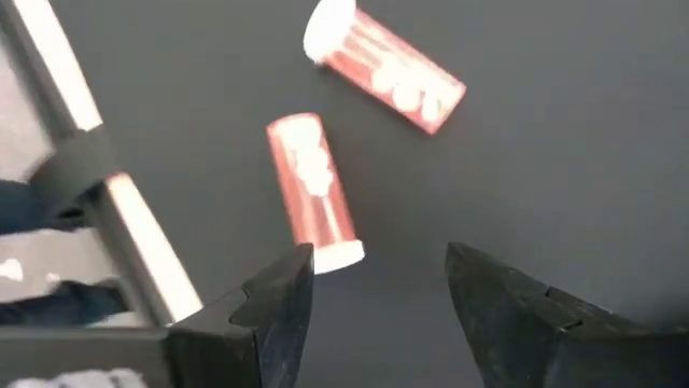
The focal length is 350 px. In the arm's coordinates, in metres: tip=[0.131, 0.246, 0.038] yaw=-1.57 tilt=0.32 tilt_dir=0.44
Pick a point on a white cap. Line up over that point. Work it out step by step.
White cap: pixel (331, 21)
Where the gripper would land: (384, 228)
Offset right in the image ~ -0.024 m
Offset up in the image ~ 0.090 m
Image right, in the arm's axes = (cos(yaw), sin(yaw)) = (cos(-1.57), sin(-1.57)) = (0.001, -1.000)
Image up, in the arm's axes = (-sin(yaw), cos(yaw)) = (1.000, 0.001)
Move = offset right * image right + offset up * image up = -0.024 * (0.001, -1.000) + 0.090 * (1.000, 0.001) = (0.090, 0.024) m
Goal = tip + move = (0.131, 0.246) + (0.090, 0.024) = (0.221, 0.270) m
Distance to move = sqrt(0.090**2 + 0.024**2) = 0.093 m
Already lined up (within 0.02 m)? 0.093 >= 0.02, so no
